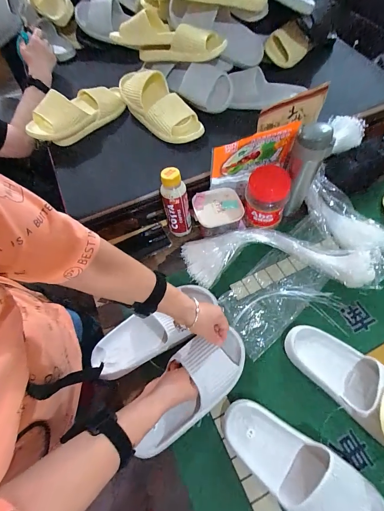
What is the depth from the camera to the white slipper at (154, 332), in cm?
52.2
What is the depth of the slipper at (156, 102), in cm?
70.1
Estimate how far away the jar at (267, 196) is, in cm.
60.7
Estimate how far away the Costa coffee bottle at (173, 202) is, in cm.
62.0
